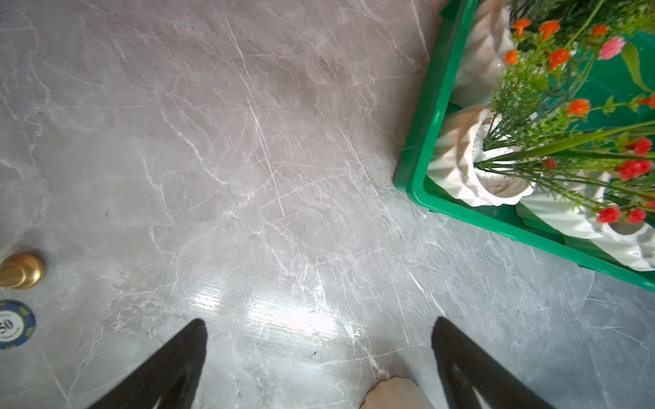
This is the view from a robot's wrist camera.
(1) which direction should the robot hand go, and how much, to face the white pot located at (490, 43) straight on
No need to be exact.
Solution: Adjust 0.15 m to the right and 0.11 m up.
(2) How far is the white pot located at (490, 43) in front of your fingers, counting only the direction they point? No need to be exact.
Solution: Approximately 0.17 m.
